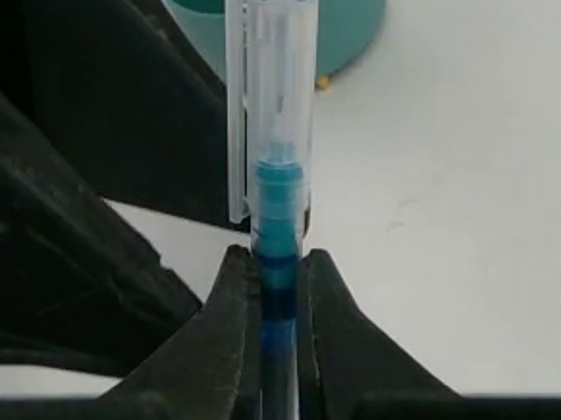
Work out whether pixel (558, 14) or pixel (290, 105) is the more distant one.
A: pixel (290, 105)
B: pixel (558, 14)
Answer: B
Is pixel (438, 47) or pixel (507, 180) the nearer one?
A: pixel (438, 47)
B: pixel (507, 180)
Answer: B
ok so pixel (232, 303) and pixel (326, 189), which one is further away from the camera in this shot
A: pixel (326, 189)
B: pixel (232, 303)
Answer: A
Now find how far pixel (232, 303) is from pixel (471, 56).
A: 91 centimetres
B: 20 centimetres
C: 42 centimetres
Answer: C
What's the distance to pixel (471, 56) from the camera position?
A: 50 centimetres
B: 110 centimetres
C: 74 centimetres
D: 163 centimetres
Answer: A
